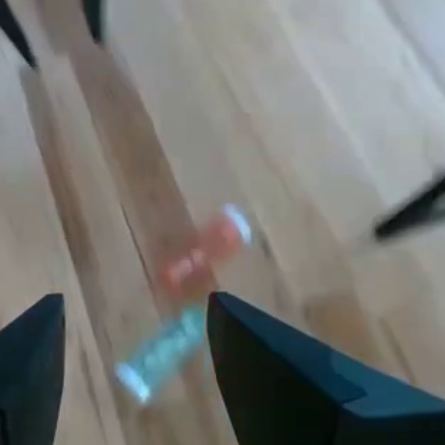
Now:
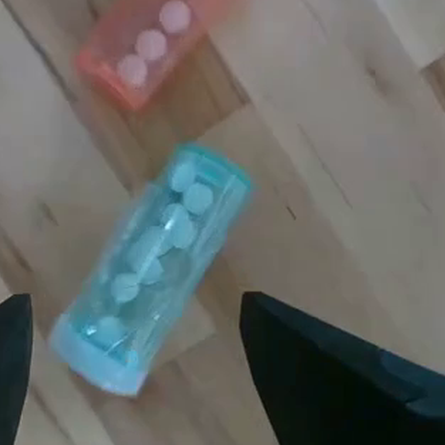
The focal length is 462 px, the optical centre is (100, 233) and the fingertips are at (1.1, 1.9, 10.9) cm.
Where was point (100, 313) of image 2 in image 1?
[137, 367]
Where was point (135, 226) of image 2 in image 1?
[161, 335]
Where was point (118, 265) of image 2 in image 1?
[149, 347]
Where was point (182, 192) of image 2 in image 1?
[184, 326]
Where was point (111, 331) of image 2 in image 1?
[140, 374]
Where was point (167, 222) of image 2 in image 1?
[174, 338]
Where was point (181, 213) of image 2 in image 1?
[181, 336]
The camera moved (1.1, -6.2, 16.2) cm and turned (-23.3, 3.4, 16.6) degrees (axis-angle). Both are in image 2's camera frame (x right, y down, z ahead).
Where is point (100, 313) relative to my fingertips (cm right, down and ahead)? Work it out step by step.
In image 1: (137, 367)
Lens distortion: small
With the camera's turn undone = (137, 367) rotated by (23.3, -3.4, -16.6) degrees = (118, 166)
Shift in y = 166 − 313 = -147 px
Pixels from centre = 166 − 233 = -67 px
Depth = (focal length × move down − pixels from centre × move ahead) ÷ shift = (462 × (-6.2) − (-67) × 16.2) ÷ (-147) = (-2864.4 − (-1085.4)) ÷ (-147) = -1779 ÷ (-147) = 12.1 cm
Right of the camera = (x − centre x) × depth ÷ focal length = (100 − 100) × 12.1 ÷ 462 = 0.0 cm
Down from the camera = (y − centre y) × depth ÷ focal length = (313 − 233) × 12.1 ÷ 462 = 2.1 cm
From the fingertips = (right, down, depth) − fingertips = (0.0, 2.1, 12.1) − (1.1, 1.9, 10.9) = (-1.1, 0.2, 1.2) cm
Would closing now pinch that exact spot? maybe
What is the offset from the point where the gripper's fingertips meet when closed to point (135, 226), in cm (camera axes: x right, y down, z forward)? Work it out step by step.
In image 1: (161, 335)
Lens distortion: small
With the camera's turn undone = (161, 335) rotated by (23.3, -3.4, -16.6) degrees = (132, 129)
Shift in y = 129 − 226 = -97 px
Pixels from centre = 129 − 233 = -104 px
Depth = (focal length × move down − pixels from centre × move ahead) ÷ shift = (462 × (-6.2) − (-104) × 16.2) ÷ (-97) = (-2864.4 − (-1684.8)) ÷ (-97) = -1179.6 ÷ (-97) = 12.2 cm
Right of the camera = (x − centre x) × depth ÷ focal length = (135 − 100) × 12.2 ÷ 462 = 0.9 cm
Down from the camera = (y − centre y) × depth ÷ focal length = (226 − 233) × 12.2 ÷ 462 = -0.2 cm
From the fingertips = (right, down, depth) − fingertips = (0.9, -0.2, 12.2) − (1.1, 1.9, 10.9) = (-0.2, -2.1, 1.3) cm
Would closing now pinch that exact spot? no
